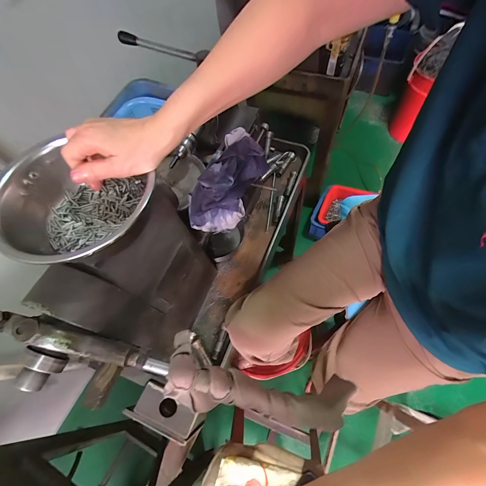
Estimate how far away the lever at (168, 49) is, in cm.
48.6
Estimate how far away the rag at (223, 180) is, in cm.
41.8
